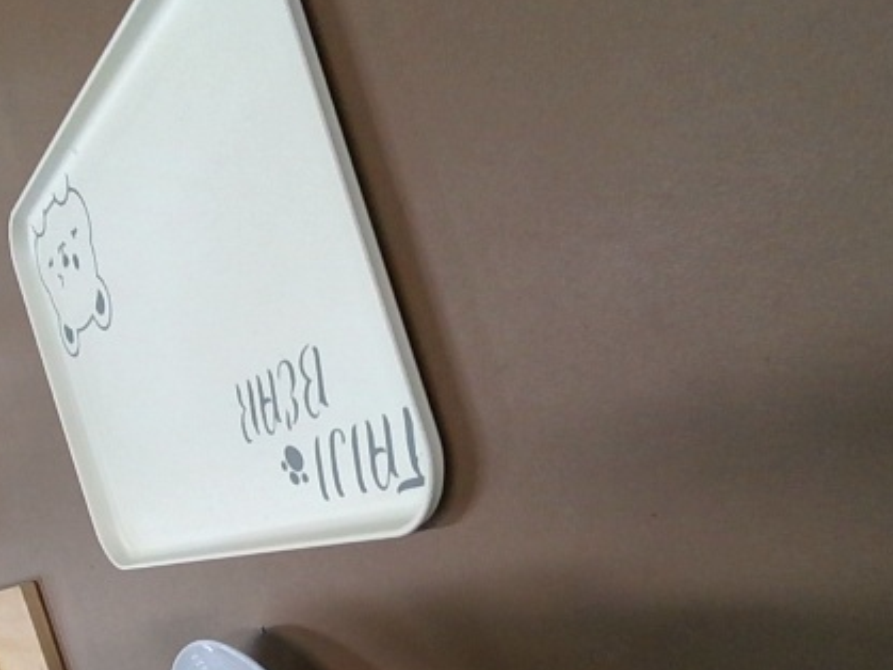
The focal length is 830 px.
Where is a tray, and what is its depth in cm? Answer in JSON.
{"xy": [209, 301], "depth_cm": 41.3}
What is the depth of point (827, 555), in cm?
20.7
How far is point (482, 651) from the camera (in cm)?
32.0
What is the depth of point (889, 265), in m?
0.181
